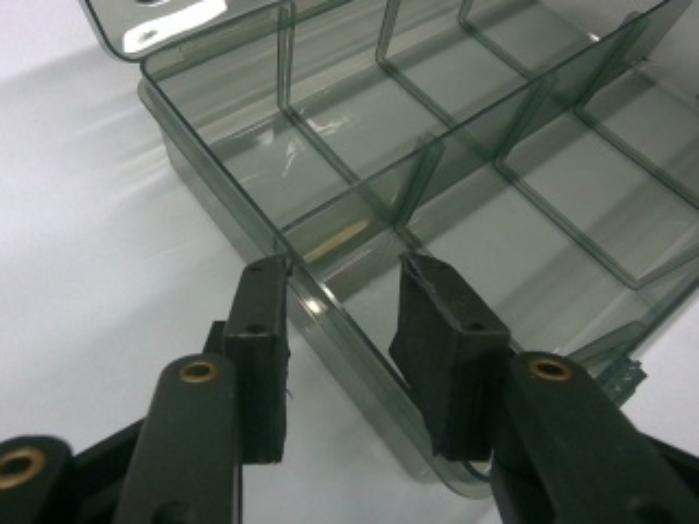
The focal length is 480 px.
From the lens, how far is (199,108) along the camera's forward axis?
155 millimetres

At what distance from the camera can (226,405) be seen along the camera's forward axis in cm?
5.9

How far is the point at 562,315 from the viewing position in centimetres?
15.4

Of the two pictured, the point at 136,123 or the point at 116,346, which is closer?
the point at 116,346

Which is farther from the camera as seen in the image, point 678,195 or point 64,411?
point 678,195

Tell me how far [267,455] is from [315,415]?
5.7 cm

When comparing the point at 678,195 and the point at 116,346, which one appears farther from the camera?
the point at 678,195

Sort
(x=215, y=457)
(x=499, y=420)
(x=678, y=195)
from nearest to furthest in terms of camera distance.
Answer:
1. (x=215, y=457)
2. (x=499, y=420)
3. (x=678, y=195)

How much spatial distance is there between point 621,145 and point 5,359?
0.221m

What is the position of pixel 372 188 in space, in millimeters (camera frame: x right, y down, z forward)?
(5, -16, 107)

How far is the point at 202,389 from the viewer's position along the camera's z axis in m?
0.062

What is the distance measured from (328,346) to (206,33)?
0.290 feet

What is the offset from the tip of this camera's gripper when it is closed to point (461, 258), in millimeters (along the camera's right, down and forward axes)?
(37, -8, 43)

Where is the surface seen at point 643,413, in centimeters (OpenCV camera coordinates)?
(8.4, 4.4, 14.4)

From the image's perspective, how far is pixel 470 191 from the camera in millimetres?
170

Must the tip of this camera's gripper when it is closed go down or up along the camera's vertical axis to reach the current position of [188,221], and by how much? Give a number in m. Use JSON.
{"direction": "up", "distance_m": 0.021}

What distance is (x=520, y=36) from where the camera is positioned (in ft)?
0.702

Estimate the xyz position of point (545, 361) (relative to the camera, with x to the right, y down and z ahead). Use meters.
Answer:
(0.028, 0.015, 0.072)

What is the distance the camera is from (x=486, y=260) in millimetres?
158

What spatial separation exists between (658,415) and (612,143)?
0.332 ft

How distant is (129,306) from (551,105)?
159 mm

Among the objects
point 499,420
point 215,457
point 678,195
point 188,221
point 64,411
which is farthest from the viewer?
point 678,195

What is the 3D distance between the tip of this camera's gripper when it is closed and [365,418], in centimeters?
4.0

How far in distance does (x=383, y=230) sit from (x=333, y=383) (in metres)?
0.051

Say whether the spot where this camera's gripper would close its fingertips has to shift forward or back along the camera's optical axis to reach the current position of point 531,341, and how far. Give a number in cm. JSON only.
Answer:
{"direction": "forward", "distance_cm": 3.4}

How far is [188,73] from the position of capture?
130mm

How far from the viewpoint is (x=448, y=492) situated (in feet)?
0.413
